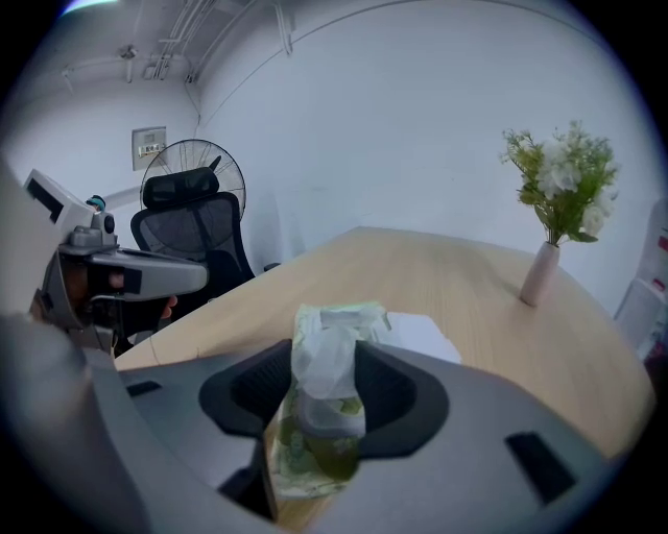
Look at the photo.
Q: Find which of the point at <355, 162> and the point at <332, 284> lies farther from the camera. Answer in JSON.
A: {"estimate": "point at <355, 162>"}
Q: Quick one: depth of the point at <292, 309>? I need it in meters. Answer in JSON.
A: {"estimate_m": 0.256}
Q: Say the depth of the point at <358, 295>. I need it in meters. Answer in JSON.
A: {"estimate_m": 0.279}
